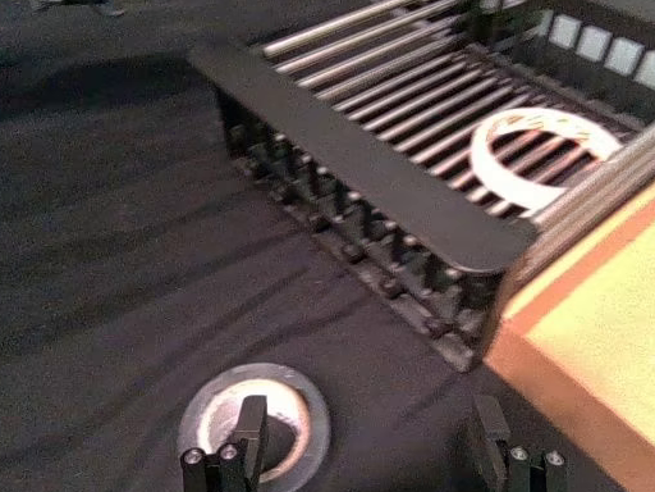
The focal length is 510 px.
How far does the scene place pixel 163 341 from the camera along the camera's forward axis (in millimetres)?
260

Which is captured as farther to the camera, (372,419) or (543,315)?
(543,315)

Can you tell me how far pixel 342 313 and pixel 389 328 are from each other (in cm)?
2.6

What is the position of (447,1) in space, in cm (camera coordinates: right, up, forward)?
(9.3, 19.0, 39.0)

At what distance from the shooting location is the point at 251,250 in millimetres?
301

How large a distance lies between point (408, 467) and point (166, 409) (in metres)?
0.11

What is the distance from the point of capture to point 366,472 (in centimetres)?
21.0

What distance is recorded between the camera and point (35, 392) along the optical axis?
0.800ft

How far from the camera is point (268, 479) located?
0.19 m

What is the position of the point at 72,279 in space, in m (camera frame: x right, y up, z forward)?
(-0.145, -0.019, 0.291)

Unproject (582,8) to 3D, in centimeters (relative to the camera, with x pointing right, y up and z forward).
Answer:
(17.2, 16.0, 33.3)

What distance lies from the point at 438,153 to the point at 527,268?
0.14 m

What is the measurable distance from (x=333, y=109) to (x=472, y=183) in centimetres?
12.5

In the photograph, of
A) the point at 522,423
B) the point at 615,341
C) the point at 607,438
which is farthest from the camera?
the point at 615,341

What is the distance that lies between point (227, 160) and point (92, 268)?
0.12 m

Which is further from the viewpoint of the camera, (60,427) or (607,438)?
(60,427)

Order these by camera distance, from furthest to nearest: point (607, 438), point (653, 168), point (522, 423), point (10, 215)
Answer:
point (10, 215)
point (653, 168)
point (522, 423)
point (607, 438)

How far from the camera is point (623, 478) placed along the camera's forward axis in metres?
0.20

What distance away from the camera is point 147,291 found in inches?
11.14

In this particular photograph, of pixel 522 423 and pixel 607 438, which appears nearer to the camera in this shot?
pixel 607 438

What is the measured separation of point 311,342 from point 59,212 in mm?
194

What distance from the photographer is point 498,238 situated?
0.18m

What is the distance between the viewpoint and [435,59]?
423 mm
